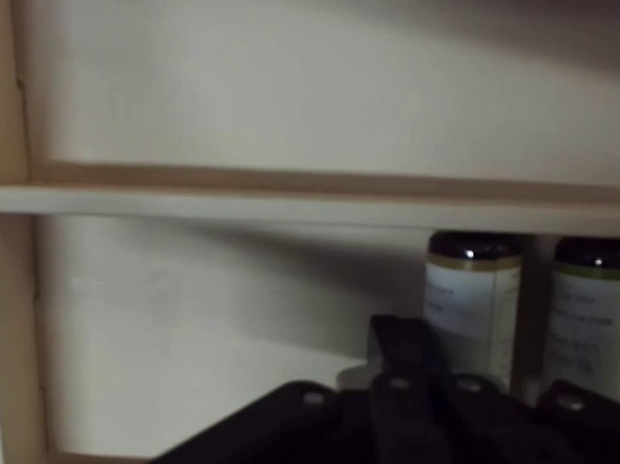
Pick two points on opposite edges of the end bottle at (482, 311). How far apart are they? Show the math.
Real size ≈ 2.4 cm
Edge pixels: (423, 306), (517, 314)
Apparent size = sqrt((517 - 423)^2 + (314 - 306)^2) = 94 px
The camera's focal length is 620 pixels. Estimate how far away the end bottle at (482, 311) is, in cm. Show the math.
Distance = focal length * real size / apparent size = 620 * 2.4 / 94 = 15.8 cm
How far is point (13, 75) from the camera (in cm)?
16.3
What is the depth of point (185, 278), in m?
0.181
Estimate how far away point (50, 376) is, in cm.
18.9
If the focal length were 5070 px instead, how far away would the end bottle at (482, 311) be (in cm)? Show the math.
Distance = focal length * real size / apparent size = 5070 * 2.4 / 94 = 129.4 cm
